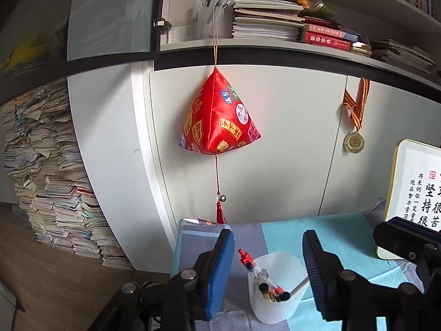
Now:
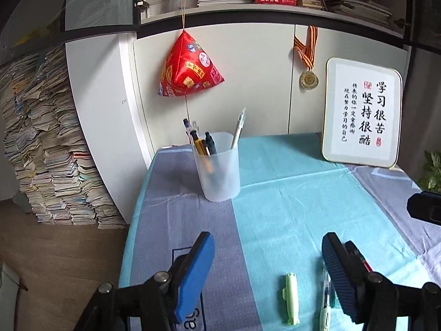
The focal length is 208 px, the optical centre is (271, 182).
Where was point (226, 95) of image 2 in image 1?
[262, 153]
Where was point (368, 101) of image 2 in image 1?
[430, 194]
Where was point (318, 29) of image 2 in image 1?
[370, 84]
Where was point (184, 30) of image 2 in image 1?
[216, 68]
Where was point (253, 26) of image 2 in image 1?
[301, 72]
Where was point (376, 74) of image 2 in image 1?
[440, 160]
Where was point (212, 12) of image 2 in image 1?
[250, 47]
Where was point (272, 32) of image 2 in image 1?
[322, 83]
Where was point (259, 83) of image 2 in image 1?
[300, 143]
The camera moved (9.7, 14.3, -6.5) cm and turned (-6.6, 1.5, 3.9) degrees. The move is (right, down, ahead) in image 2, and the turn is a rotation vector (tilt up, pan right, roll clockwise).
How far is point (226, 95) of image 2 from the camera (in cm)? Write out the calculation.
In image 1: (262, 153)
Lens distortion: too large to triangulate
Estimated depth ≈ 62.8 cm
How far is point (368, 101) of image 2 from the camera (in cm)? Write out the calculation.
In image 1: (430, 194)
Lens distortion: too large to triangulate
Estimated depth ≈ 40.3 cm
